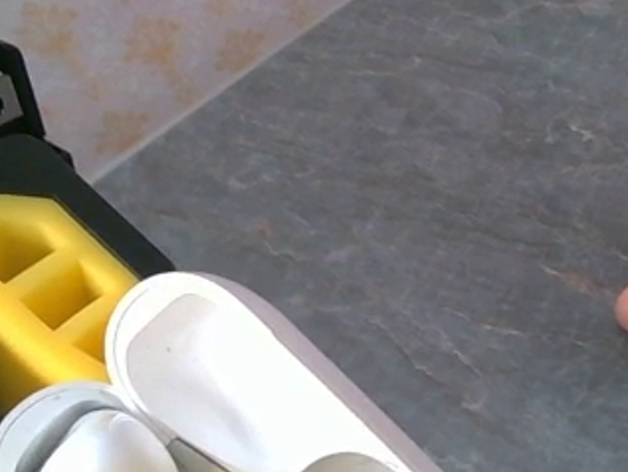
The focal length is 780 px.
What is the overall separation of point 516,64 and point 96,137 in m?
0.41

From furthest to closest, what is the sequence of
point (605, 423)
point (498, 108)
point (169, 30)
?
point (169, 30) > point (498, 108) > point (605, 423)

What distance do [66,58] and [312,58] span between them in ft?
0.72

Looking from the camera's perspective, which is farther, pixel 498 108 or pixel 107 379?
pixel 498 108

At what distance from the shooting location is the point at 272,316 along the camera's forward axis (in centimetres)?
9.9

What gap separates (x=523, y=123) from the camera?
1.844ft

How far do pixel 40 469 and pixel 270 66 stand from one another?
652 mm

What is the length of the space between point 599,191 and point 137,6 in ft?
1.49

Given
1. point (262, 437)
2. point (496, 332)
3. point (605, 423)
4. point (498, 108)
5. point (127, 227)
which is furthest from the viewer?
point (498, 108)

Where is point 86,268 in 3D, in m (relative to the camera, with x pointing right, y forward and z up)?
(-0.035, 0.125, -0.005)

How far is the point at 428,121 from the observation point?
0.60 metres

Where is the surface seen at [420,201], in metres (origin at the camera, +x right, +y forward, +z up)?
(0.077, 0.550, 0.024)

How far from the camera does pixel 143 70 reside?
76.8 centimetres

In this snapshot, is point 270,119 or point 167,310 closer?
point 167,310

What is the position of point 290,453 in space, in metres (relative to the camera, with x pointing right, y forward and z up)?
(-0.003, 0.095, -0.027)

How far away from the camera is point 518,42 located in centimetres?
62.0

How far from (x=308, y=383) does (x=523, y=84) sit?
0.54 m

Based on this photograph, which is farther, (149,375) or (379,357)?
(379,357)

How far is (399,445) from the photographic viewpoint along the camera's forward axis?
9.4 centimetres

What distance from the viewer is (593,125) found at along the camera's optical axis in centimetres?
53.6

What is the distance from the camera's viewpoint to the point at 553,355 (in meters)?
0.44

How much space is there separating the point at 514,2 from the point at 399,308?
1.024 ft

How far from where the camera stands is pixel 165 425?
0.323ft
